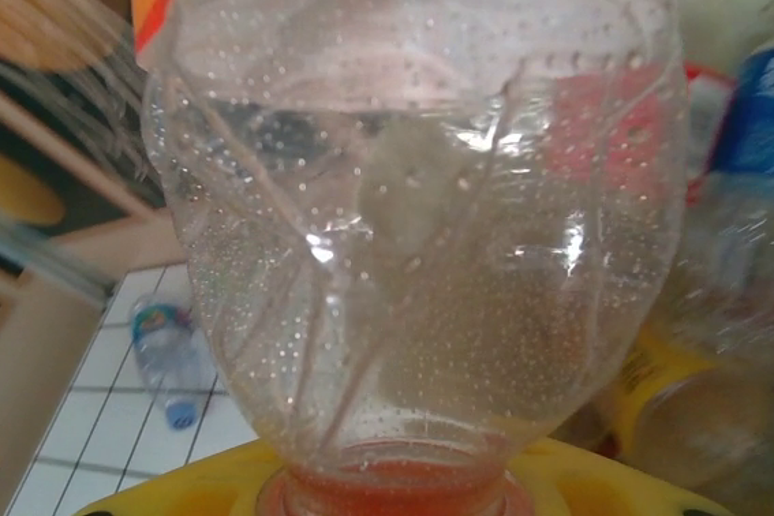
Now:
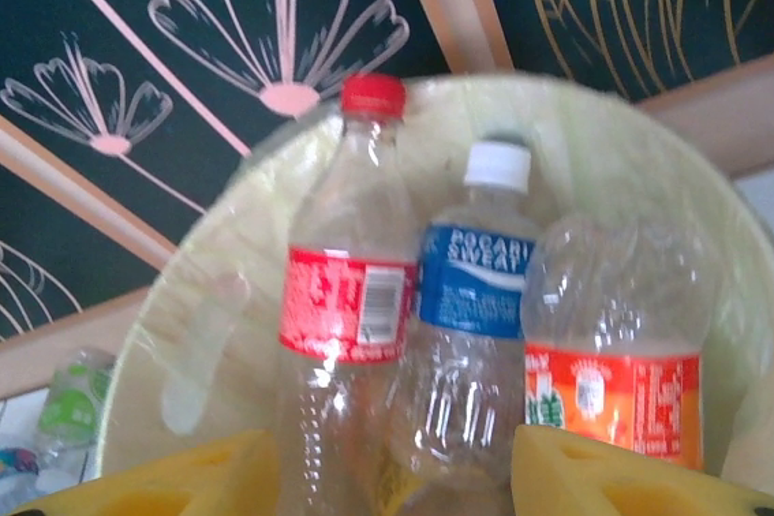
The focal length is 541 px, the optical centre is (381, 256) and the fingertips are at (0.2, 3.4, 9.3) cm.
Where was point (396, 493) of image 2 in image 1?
[648, 378]
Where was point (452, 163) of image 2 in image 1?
out of view
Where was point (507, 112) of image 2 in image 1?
out of view
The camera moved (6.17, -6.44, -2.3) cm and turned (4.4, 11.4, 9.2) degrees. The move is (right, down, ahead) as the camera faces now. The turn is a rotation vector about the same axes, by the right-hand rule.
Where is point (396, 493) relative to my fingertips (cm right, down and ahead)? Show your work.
Match in image 1: (648, 378)
Lens distortion: small
Without the rotation = (648, 378) rotated by (-4.4, -11.4, -9.2) degrees = (546, 378)
Disparity in x = 546 − 396 = 150 px
Pixels from centre = 546 − 381 = 165 px
Depth = (focal length × move right − pixels from centre × move ahead) / disparity = (541 × 6.17 − 165 × (-2.3)) / 150 = (3337.97 − (-379.5)) / 150 = 3717.47 / 150 = 24.8 cm
Right of the camera = (x − centre x) × depth / focal length = (396 − 381) × 24.8 / 541 = 0.7 cm
Down from the camera = (y − centre y) × depth / focal length = (493 − 256) × 24.8 / 541 = 10.9 cm
Offset = (right, down, depth) − fingertips = (0.7, 10.9, 24.8) − (0.2, 3.4, 9.3) = (0.5, 7.5, 15.5) cm
Is that point where the fingertips would close? no
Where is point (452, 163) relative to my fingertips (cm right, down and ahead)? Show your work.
Match in image 1: out of view, so can't triangulate
Depth by eye ≈ 28.0 cm
Right of the camera = (x − centre x) × depth / focal length = (452 − 381) × 28.0 / 541 = 3.7 cm
Down from the camera = (y − centre y) × depth / focal length = (163 − 256) × 28.0 / 541 = -4.8 cm
Offset = (right, down, depth) − fingertips = (3.7, -4.8, 28.0) − (0.2, 3.4, 9.3) = (3.5, -8.2, 18.7) cm
Is that point where the fingertips would close? no
